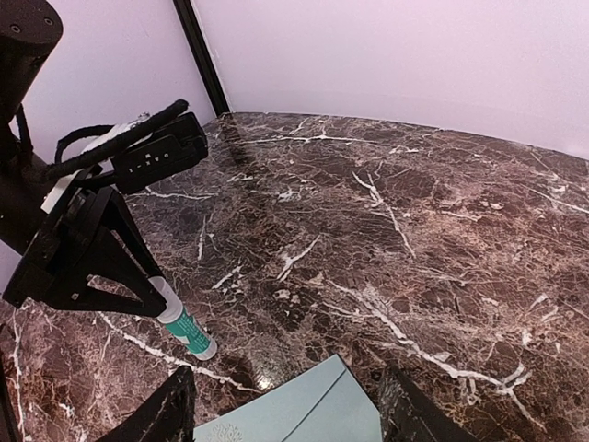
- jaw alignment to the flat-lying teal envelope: Right by 0.03 metres; down by 0.12 metres.
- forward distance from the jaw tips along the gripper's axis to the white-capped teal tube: 0.11 metres.
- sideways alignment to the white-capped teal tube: Left by 0.08 metres.
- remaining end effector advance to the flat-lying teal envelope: 0.06 metres.
